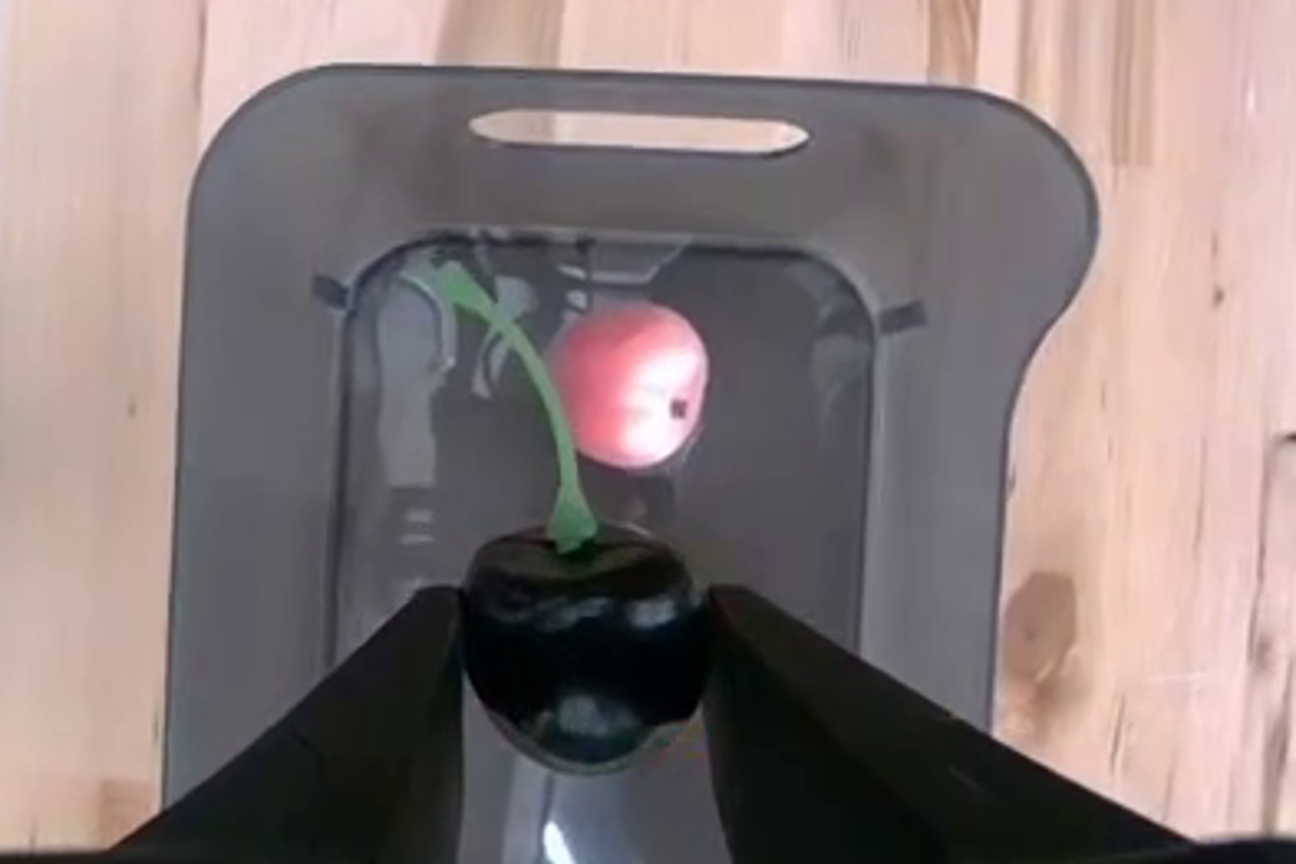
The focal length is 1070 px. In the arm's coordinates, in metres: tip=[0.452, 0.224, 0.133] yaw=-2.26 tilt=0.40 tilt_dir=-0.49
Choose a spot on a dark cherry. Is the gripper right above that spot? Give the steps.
Dark cherry: at (585, 644)
Spot straight below the gripper: (598, 631)
Gap right in the image ≈ -0.001 m
Gap up in the image ≈ 0.000 m
Image right, in the arm's axes = (cos(yaw), sin(yaw)) = (cos(-2.26), sin(-2.26)) = (-0.636, -0.772)
Image up, in the arm's axes = (-sin(yaw), cos(yaw)) = (0.772, -0.636)
Move = gap right × image right + gap up × image up = -0.001 × (-0.636, -0.772) + 0.000 × (0.772, -0.636) = (0.001, 0.001) m
Goal = tip + move = (0.452, 0.224) + (0.001, 0.001) = (0.453, 0.225) m
Length of the move = √(0.001² + 0.001²) = 0.001 m
Lined up (within 0.02 m)? 0.001 < 0.02, so yes
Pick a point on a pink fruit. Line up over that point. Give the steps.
Pink fruit: at (631, 384)
Spot straight below the gripper: (598, 631)
Gap right in the image ≈ 0.007 m
Gap up in the image ≈ 0.036 m
Image right, in the arm's axes = (cos(yaw), sin(yaw)) = (cos(-2.26), sin(-2.26)) = (-0.636, -0.772)
Image up, in the arm's axes = (-sin(yaw), cos(yaw)) = (0.772, -0.636)
Move = gap right × image right + gap up × image up = 0.007 × (-0.636, -0.772) + 0.036 × (0.772, -0.636) = (0.023, -0.028) m
Goal = tip + move = (0.452, 0.224) + (0.023, -0.028) = (0.475, 0.196) m
Length of the move = √(0.023² + (-0.028)²) = 0.036 m
Lined up to begin with (within 0.02 m)? 0.036 ≥ 0.02, so no
